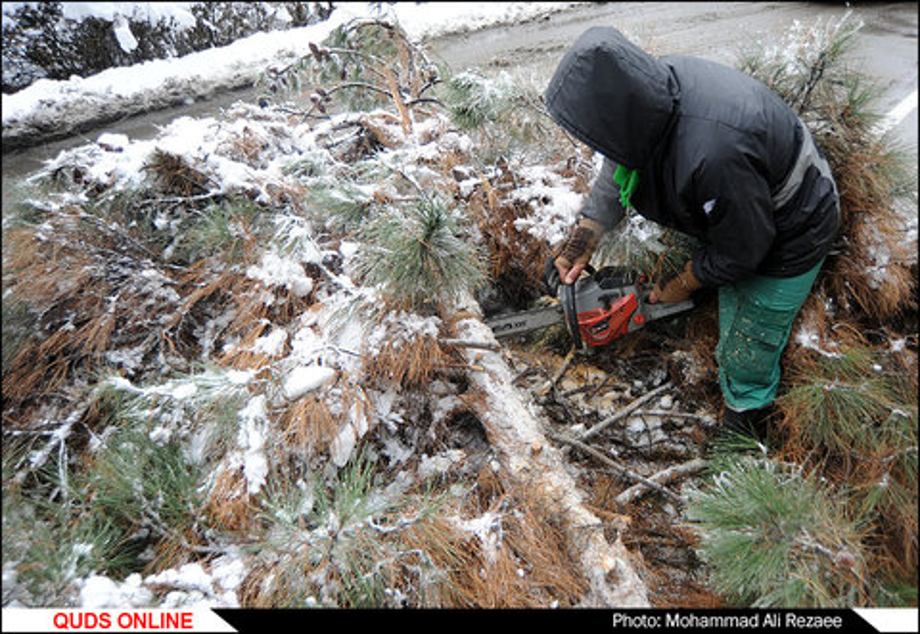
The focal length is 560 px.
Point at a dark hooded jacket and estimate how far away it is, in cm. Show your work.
Position in the image: (700, 158)
Edge pixels: (566, 58), (827, 249)
Apparent size = √((827 - 566)² + (249 - 58)²) = 323 px
Actual size ≈ 77.1 cm
Depth = focal length × actual size / apparent size = 560 × 77.1 / 323 = 133.7 cm
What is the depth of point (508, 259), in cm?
203.8
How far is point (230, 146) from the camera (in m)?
1.731
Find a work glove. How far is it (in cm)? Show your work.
Position in the image: (577, 249)
Edge pixels: (562, 282), (595, 221)
Apparent size = √((595 - 562)² + (282 - 221)²) = 69 px
Actual size ≈ 21.9 cm
Depth = focal length × actual size / apparent size = 560 × 21.9 / 69 = 177.7 cm
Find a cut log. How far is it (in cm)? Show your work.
Position in the image: (545, 474)
Edge pixels: (457, 324), (625, 604)
Apparent size = √((625 - 457)² + (604 - 324)²) = 327 px
Actual size ≈ 83.2 cm
Depth = focal length × actual size / apparent size = 560 × 83.2 / 327 = 142.5 cm
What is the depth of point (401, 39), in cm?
206.1
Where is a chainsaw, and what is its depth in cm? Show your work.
Position in the image: (593, 309)
Edge pixels: (487, 324), (690, 301)
Apparent size = √((690 - 487)² + (324 - 301)²) = 204 px
Actual size ≈ 66.9 cm
Depth = focal length × actual size / apparent size = 560 × 66.9 / 204 = 183.6 cm
